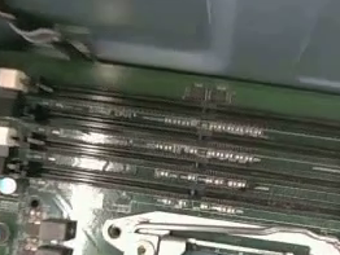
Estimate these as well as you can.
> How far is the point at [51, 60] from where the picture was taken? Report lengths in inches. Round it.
8in
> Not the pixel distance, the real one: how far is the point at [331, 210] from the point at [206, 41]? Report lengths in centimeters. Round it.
8cm
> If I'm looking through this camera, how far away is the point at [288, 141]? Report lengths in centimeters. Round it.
19cm
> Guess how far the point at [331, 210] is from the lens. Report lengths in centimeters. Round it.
19cm
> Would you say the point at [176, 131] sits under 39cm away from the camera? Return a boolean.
true
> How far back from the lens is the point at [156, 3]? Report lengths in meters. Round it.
0.14m
